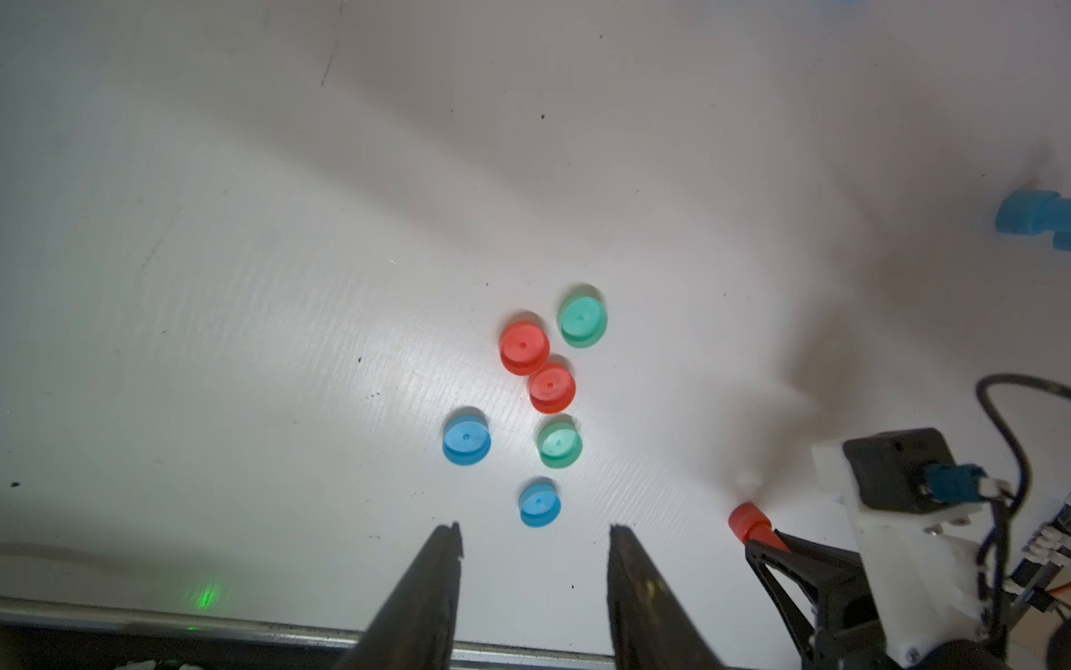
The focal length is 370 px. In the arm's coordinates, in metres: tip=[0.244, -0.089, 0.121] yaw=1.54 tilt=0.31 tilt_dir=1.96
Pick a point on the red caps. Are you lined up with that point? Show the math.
Red caps: at (524, 345)
Going straight down, the gripper lands at: (472, 364)
Gap right in the image ≈ 0.027 m
Gap up in the image ≈ 0.009 m
Image right, in the arm's axes = (cos(yaw), sin(yaw)) = (cos(1.54), sin(1.54)) = (0.031, 1.000)
Image up, in the arm's axes = (-sin(yaw), cos(yaw)) = (-1.000, 0.031)
Move = gap right × image right + gap up × image up = 0.027 × (0.031, 1.000) + 0.009 × (-1.000, 0.031) = (-0.008, 0.027) m
Goal = tip + move = (0.244, -0.089) + (-0.008, 0.027) = (0.236, -0.062) m
Length of the move = √((-0.008)² + 0.027²) = 0.028 m
Lined up (within 0.02 m)? 0.028 ≥ 0.02, so no
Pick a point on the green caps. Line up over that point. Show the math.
Green caps: at (582, 321)
Going straight down, the gripper lands at: (472, 364)
Gap right in the image ≈ 0.058 m
Gap up in the image ≈ 0.019 m
Image right, in the arm's axes = (cos(yaw), sin(yaw)) = (cos(1.54), sin(1.54)) = (0.031, 1.000)
Image up, in the arm's axes = (-sin(yaw), cos(yaw)) = (-1.000, 0.031)
Move = gap right × image right + gap up × image up = 0.058 × (0.031, 1.000) + 0.019 × (-1.000, 0.031) = (-0.017, 0.059) m
Goal = tip + move = (0.244, -0.089) + (-0.017, 0.059) = (0.227, -0.030) m
Length of the move = √((-0.017)² + 0.059²) = 0.061 m
Lined up before moving (within 0.02 m)? 0.061 ≥ 0.02, so no
